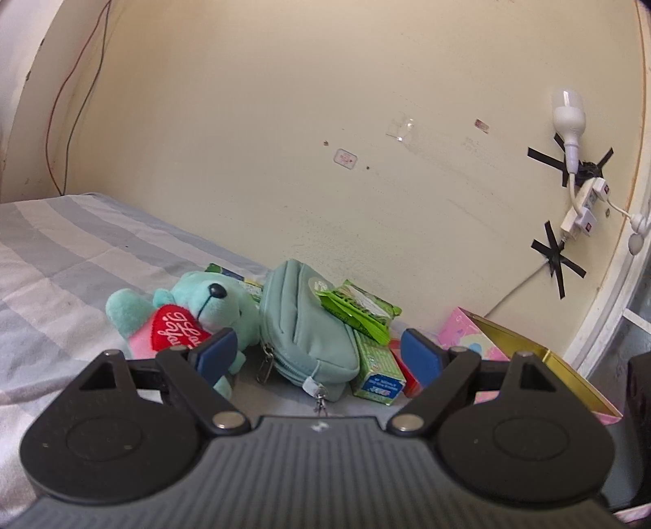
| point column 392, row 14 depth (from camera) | 15.4 in. |
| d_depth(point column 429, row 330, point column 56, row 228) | 11.0 in. |
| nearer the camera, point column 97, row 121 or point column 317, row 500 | Point column 317, row 500. |
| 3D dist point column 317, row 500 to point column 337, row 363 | 7.8 in. |
